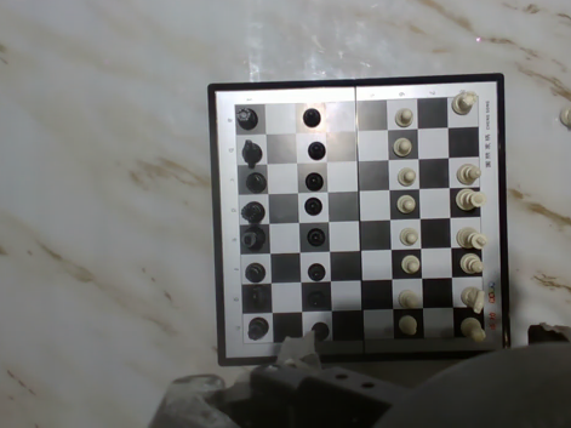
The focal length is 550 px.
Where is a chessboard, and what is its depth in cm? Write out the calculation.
Position in the image: (358, 161)
Edge pixels: (214, 225), (505, 214)
Apparent span = √((505 - 214)² + (225 - 214)²) = 291 px
Real span ≈ 21.8 cm
Distance from the camera = focal length · real span / apparent span = 550 · 21.8 / 291 = 41.2 cm
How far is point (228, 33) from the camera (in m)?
0.421
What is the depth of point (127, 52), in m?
0.422
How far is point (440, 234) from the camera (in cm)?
40.9
